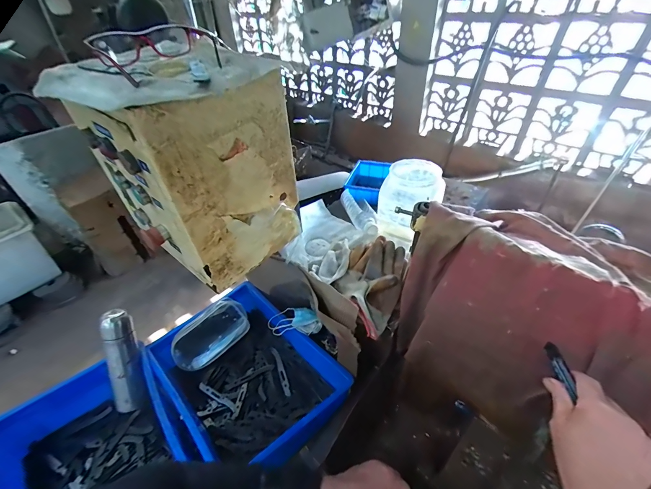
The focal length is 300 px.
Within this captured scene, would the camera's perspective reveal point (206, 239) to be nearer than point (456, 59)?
Yes

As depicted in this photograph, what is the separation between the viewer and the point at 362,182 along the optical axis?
1073mm

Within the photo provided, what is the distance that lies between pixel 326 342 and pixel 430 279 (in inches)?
14.64

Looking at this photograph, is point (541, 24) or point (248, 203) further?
point (541, 24)

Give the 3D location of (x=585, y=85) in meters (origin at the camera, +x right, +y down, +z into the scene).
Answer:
(1.419, -0.866, 1.634)

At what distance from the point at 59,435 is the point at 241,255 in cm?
64.3

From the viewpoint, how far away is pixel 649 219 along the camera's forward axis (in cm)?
137.0

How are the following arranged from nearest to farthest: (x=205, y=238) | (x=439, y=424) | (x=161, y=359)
1. (x=205, y=238)
2. (x=439, y=424)
3. (x=161, y=359)

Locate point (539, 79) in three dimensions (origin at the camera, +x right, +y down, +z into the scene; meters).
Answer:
(1.276, -0.983, 1.789)

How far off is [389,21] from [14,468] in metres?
2.744

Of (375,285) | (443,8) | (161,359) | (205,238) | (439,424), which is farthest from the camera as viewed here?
(443,8)

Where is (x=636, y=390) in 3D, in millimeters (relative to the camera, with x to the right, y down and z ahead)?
(357, 167, 344)

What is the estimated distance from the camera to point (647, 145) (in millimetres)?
1597

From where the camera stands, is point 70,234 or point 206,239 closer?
point 206,239

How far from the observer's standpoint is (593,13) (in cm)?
151.6

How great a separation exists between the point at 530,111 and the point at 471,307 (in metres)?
2.026

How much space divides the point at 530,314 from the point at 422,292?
0.160 m

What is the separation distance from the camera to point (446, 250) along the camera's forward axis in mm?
476

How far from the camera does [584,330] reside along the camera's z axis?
1.228 ft

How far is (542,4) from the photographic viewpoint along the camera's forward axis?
163.7 cm

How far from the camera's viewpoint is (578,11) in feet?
5.079

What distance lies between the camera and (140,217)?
0.523m

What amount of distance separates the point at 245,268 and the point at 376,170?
69.8 centimetres
